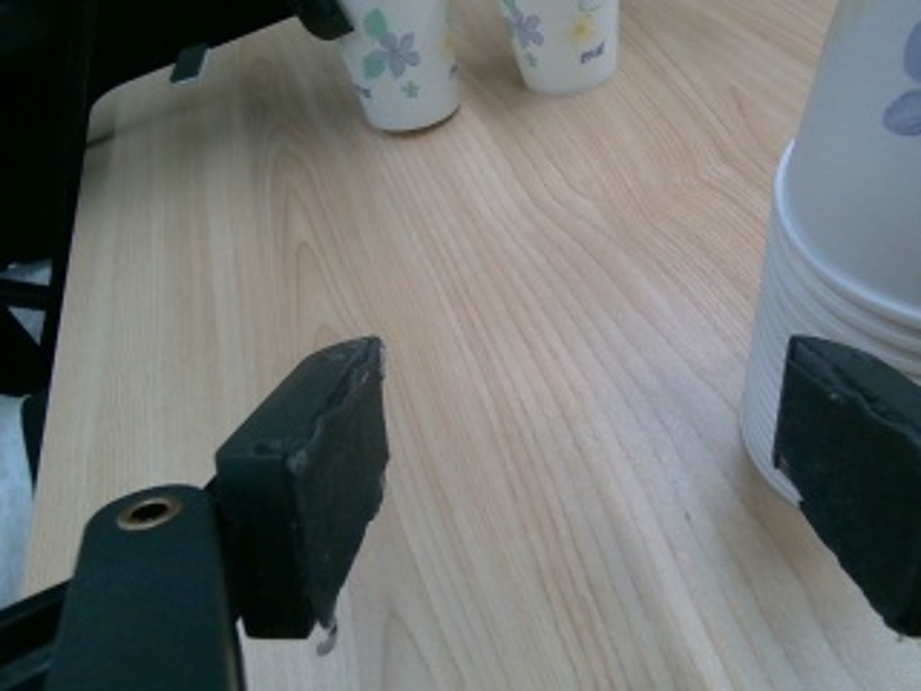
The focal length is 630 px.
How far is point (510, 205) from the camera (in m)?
0.289
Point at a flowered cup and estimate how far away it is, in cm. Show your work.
Position in the image: (398, 50)
Edges: (346, 66), (456, 66)
Size in the image = 456 - 346 = 110 px
Physical size: about 5.5 cm
Distance from the camera = focal length * physical size / size in the image = 630 * 5.5 / 110 = 31.5 cm
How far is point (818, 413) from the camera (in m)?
0.088
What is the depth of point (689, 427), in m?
0.205
